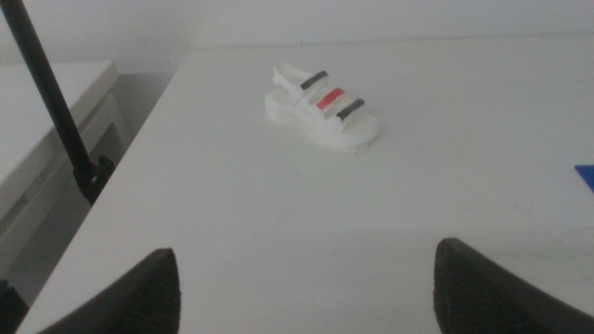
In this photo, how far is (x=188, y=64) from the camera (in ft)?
1.987

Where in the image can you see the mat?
[587, 176]

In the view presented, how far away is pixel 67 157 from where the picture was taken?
1.542ft

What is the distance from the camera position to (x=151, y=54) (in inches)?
24.63

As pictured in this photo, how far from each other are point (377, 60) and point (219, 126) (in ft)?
0.789

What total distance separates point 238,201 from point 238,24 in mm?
345

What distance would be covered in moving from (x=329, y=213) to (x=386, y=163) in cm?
8.2

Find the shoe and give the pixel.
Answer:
[322, 108]

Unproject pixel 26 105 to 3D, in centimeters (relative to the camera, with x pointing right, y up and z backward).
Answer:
(-32.2, 7.5, -49.3)

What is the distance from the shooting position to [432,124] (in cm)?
42.0

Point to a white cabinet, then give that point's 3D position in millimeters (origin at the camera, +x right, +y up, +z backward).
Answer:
(46, 130), at (-266, 41, -441)

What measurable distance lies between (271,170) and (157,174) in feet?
0.346

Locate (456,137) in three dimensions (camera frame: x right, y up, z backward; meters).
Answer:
(0.146, 0.030, -0.398)

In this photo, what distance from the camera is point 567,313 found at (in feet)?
0.253

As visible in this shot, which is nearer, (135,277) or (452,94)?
(135,277)

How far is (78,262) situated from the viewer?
30.6 cm

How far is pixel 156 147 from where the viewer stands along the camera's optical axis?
425 millimetres

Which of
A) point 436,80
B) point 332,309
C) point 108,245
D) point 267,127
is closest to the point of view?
point 332,309

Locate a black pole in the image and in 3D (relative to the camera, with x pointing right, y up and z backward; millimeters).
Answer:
(56, 102), at (-246, 67, -422)

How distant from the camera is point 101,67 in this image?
57.2 centimetres

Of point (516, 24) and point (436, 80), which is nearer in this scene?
point (436, 80)
